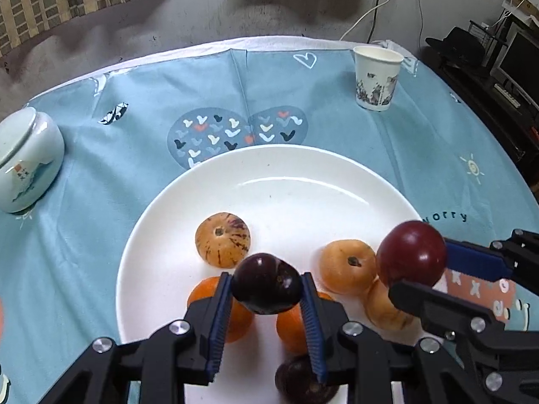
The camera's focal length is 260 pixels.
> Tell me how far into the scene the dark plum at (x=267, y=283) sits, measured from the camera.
The camera is 4.1in from the dark plum at (x=267, y=283).
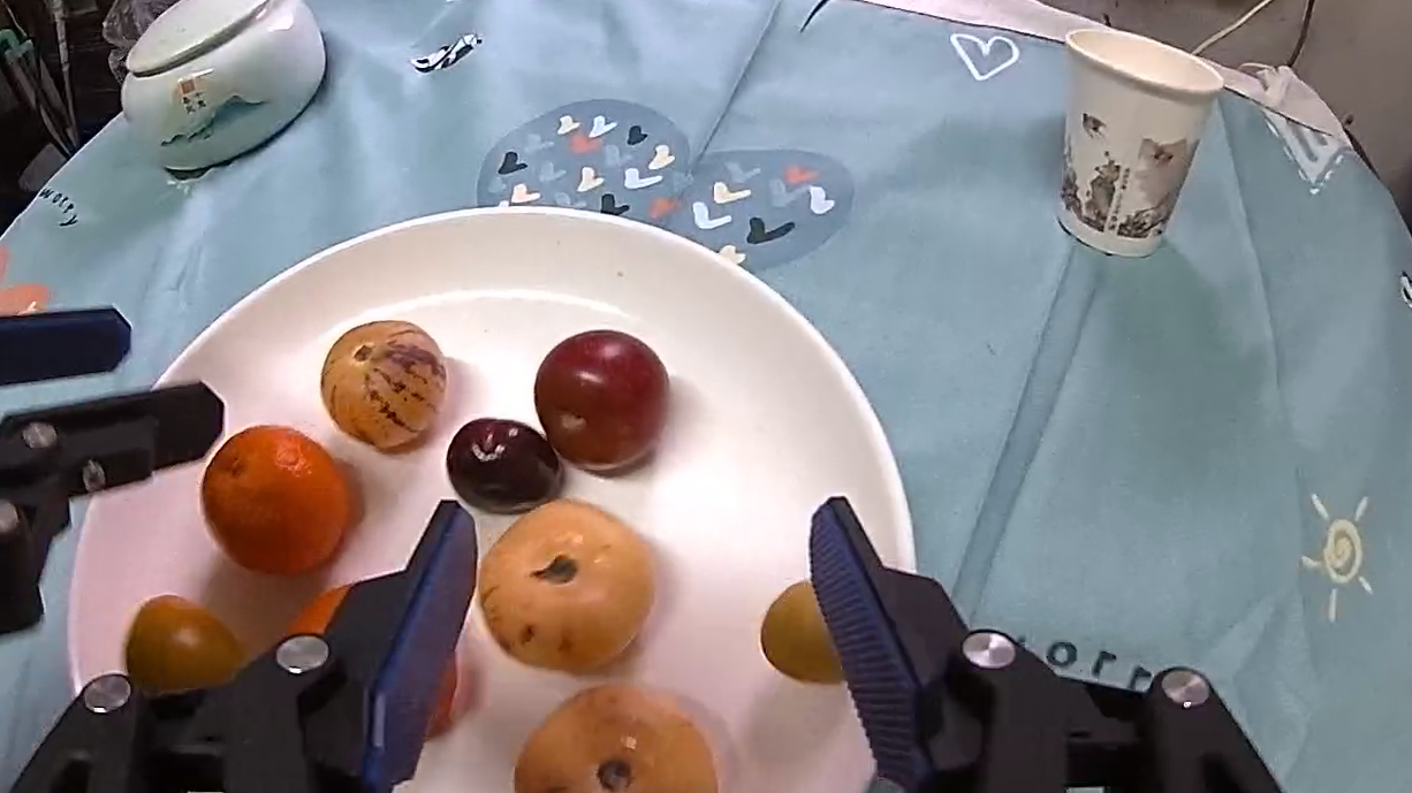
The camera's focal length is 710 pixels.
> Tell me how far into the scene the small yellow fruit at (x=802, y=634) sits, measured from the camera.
The camera is 6.0in from the small yellow fruit at (x=802, y=634).
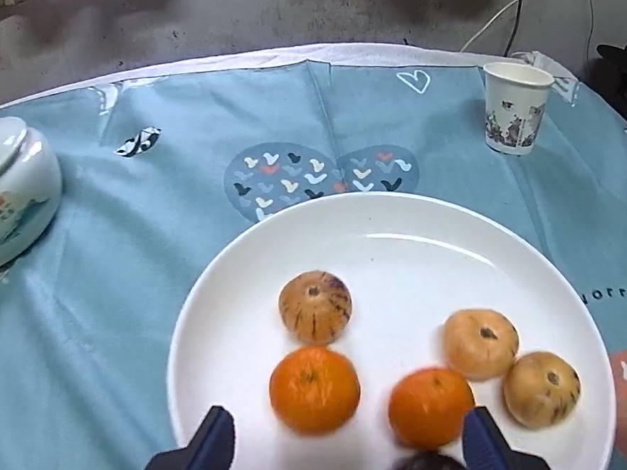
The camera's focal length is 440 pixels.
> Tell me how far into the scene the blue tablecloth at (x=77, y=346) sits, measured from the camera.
The camera is 9.4in from the blue tablecloth at (x=77, y=346).
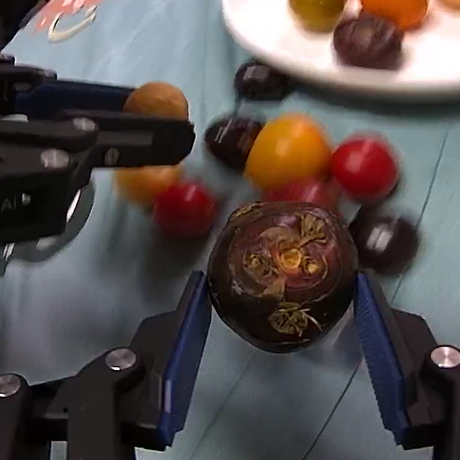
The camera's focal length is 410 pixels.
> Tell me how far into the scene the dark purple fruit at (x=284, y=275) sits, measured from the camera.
The camera is 4.2in from the dark purple fruit at (x=284, y=275).
